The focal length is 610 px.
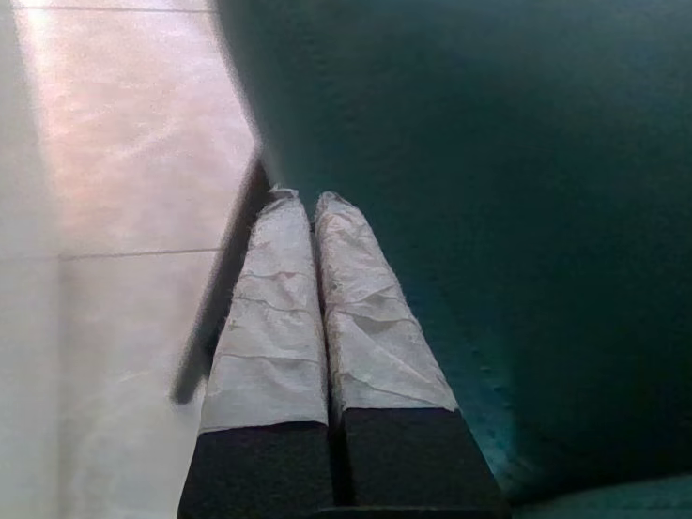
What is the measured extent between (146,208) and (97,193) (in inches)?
3.10

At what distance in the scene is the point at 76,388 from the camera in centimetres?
69.2

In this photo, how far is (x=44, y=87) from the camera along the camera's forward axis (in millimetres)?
970

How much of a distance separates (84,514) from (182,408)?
160 millimetres

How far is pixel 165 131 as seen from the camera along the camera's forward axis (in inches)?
39.02

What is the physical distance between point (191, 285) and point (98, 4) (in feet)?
2.28

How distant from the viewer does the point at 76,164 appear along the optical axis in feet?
2.93

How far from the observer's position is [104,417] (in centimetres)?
68.2

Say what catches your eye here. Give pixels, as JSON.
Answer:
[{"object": "teal stool", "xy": [545, 184]}]

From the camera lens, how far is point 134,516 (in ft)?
2.07

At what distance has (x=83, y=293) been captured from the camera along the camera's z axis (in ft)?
2.52

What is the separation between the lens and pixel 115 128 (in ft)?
3.16

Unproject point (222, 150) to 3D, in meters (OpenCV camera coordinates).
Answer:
(-0.209, -0.183, 1.005)

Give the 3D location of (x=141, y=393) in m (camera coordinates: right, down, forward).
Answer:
(-0.248, 0.163, 0.713)
